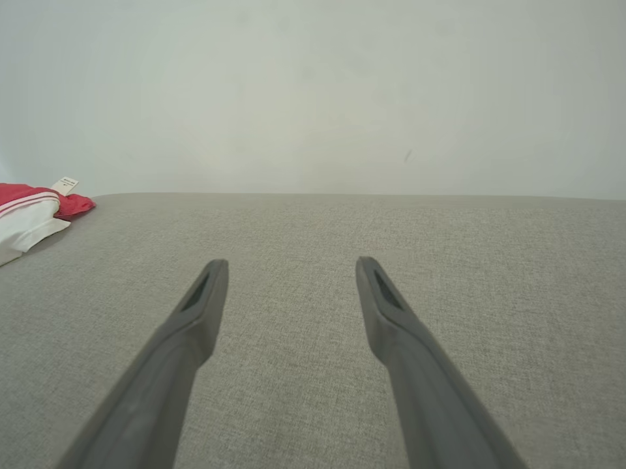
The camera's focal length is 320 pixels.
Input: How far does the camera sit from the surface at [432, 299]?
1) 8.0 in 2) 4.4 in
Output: 1) 8.0 in
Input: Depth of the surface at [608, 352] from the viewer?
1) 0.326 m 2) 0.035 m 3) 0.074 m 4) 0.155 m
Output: 4) 0.155 m
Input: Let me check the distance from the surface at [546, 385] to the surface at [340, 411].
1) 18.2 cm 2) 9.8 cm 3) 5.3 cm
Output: 2) 9.8 cm
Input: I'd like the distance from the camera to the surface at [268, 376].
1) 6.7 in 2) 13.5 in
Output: 1) 6.7 in
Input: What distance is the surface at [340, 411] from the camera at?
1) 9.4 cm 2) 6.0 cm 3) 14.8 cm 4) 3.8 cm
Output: 3) 14.8 cm
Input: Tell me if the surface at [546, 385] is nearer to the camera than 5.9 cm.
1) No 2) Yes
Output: 1) No
